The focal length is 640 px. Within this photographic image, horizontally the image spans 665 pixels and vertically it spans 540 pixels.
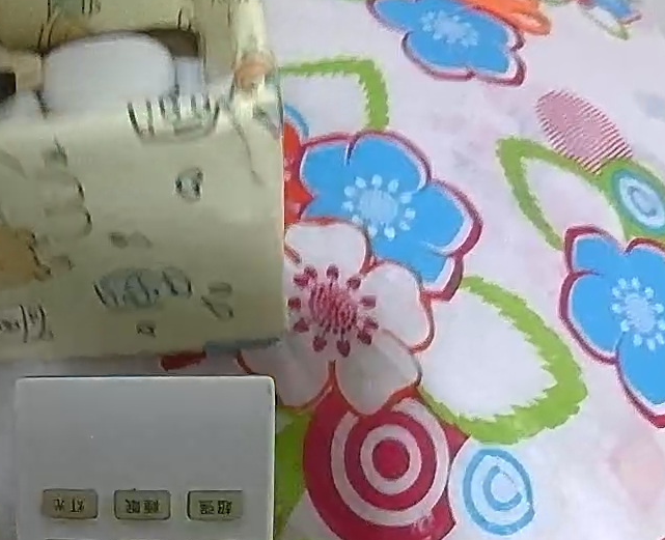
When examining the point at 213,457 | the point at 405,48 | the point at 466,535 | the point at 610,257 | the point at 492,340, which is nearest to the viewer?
the point at 213,457

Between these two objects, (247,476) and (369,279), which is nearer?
(247,476)

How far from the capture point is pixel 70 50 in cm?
23.2

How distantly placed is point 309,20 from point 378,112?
7.4 centimetres

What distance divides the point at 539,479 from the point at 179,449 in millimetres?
139

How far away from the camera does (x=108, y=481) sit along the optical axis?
9.5 cm

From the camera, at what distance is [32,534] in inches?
3.57

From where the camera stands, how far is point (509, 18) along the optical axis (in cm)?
34.9

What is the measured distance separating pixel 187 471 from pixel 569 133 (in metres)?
0.263

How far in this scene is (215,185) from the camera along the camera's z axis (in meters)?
0.126

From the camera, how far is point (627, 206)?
0.274 metres

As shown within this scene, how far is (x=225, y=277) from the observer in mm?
152

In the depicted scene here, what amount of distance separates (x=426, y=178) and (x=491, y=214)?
0.095 ft

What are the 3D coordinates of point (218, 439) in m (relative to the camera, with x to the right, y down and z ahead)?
(-0.018, 0.028, 0.101)

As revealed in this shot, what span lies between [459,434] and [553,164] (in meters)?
0.143

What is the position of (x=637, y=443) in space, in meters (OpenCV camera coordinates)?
(0.115, 0.054, 0.209)

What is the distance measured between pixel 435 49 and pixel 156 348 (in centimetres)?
21.8

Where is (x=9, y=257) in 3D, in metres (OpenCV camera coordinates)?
(-0.071, -0.005, 0.131)

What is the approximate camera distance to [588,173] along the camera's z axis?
0.921 ft

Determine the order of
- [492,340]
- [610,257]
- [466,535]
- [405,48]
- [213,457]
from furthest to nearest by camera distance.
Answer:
[405,48] → [610,257] → [492,340] → [466,535] → [213,457]

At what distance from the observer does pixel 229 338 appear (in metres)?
0.181

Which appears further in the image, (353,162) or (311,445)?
(353,162)

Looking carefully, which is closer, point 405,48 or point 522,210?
point 522,210
